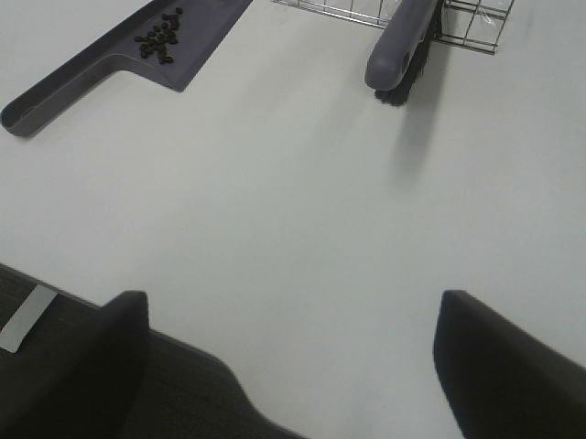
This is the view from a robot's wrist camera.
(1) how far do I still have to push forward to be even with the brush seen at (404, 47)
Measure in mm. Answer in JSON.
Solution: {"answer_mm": 272}
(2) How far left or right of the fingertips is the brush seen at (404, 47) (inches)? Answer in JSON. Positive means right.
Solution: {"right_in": 4}
